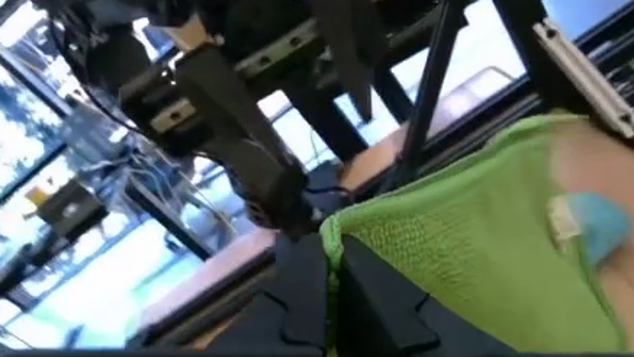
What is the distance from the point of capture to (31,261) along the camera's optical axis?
1980mm

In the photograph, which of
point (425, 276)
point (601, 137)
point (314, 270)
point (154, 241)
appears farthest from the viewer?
point (154, 241)

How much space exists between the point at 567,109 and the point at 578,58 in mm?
84

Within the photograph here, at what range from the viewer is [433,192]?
14.5 cm

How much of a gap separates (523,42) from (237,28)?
1.285 ft

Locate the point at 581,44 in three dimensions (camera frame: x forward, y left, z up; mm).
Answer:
(570, -313, 160)

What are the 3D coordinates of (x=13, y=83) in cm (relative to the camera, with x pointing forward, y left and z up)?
(309.2, 208.8, 65.5)

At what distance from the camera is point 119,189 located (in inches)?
80.21

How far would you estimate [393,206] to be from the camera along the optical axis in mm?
132

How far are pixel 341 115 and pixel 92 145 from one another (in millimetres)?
2912

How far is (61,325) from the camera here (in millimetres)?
3426

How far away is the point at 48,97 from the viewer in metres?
3.17

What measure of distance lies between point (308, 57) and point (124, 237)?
403.4cm

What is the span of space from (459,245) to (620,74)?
21.26 inches

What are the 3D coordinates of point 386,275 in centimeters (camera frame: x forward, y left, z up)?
(8.1, -1.2, -1.7)

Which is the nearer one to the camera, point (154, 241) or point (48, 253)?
point (48, 253)

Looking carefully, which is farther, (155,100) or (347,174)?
(347,174)

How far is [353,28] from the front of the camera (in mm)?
243

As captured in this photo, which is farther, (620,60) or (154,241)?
(154,241)

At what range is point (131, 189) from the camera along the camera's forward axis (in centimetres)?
216.2

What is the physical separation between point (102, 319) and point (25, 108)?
158.2 cm

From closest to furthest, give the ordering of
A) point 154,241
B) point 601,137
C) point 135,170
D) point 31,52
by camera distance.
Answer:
point 601,137 < point 135,170 < point 31,52 < point 154,241

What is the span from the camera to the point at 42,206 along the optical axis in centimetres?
188.9
